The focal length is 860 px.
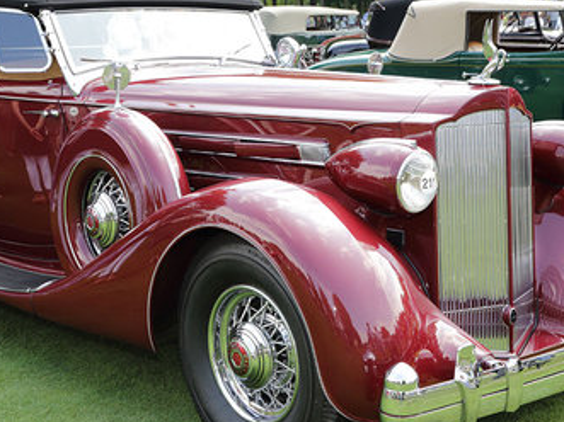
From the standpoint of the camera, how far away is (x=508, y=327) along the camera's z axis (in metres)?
3.45

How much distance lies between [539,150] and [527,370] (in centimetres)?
128

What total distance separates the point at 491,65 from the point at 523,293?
3.08 feet

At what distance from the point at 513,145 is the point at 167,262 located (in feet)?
4.76

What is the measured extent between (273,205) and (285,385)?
0.67 m

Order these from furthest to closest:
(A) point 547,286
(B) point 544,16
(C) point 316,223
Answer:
1. (B) point 544,16
2. (A) point 547,286
3. (C) point 316,223

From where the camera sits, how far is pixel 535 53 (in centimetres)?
870

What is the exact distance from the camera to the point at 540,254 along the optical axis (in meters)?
3.70

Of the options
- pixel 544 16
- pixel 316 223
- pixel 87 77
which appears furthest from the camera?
pixel 544 16

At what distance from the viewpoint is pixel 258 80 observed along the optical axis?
4089mm

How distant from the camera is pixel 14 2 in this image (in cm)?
444

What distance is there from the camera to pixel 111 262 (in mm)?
3541

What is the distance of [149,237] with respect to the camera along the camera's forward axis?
3.37 m

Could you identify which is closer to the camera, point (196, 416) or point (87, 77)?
point (196, 416)

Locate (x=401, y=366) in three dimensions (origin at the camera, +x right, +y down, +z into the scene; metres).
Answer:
(0.37, 0.48, 2.67)

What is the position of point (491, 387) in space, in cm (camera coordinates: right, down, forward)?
(67, 56, 276)

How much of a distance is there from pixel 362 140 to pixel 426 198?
17.8 inches

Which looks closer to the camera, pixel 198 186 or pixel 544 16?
pixel 198 186

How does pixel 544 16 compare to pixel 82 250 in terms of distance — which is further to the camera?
pixel 544 16

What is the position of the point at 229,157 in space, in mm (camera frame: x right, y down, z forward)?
(-241, -243, 3895)

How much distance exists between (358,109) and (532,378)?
1.26 meters

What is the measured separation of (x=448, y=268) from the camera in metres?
3.29

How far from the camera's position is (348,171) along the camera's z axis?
3152 millimetres
